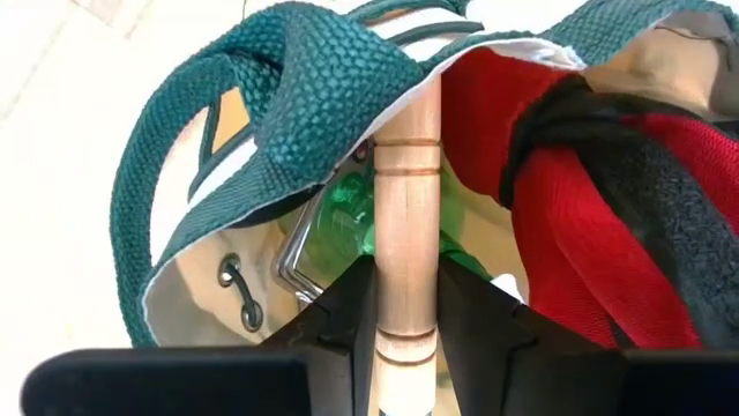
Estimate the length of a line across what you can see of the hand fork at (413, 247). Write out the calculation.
True size ~ 1.7 cm
Edges: (375, 247), (439, 247)
Apparent size = 439 - 375 = 64 px
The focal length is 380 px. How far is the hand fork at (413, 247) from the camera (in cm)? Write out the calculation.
Depth = focal length * true size / apparent size = 380 * 1.7 / 64 = 10.1 cm
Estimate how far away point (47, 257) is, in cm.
19.2
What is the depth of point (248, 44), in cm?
8.8
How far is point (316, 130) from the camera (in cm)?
7.3
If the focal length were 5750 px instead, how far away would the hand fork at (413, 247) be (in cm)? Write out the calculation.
Depth = focal length * true size / apparent size = 5750 * 1.7 / 64 = 152.7 cm
